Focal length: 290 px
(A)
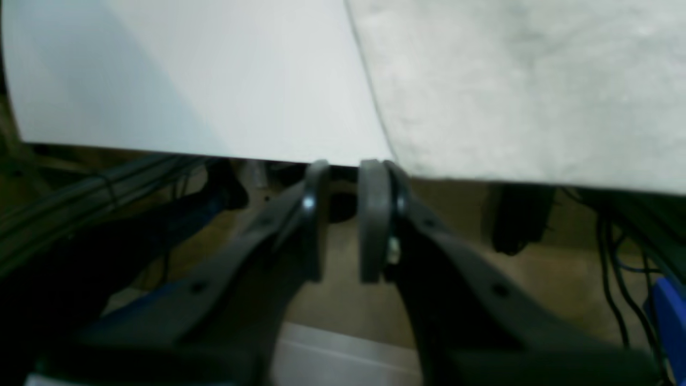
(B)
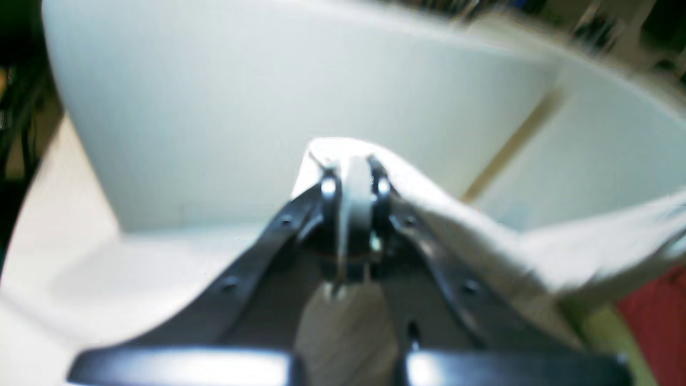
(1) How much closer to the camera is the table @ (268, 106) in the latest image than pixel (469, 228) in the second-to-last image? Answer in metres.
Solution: 0.466m
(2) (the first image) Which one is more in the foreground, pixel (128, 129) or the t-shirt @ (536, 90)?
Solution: the t-shirt @ (536, 90)
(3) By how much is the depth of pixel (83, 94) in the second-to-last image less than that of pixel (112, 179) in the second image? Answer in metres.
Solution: 0.245m
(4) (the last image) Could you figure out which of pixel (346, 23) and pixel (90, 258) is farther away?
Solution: pixel (90, 258)
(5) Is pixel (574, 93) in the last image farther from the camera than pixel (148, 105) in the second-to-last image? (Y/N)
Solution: Y
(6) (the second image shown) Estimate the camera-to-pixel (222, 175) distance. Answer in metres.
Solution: 0.481m
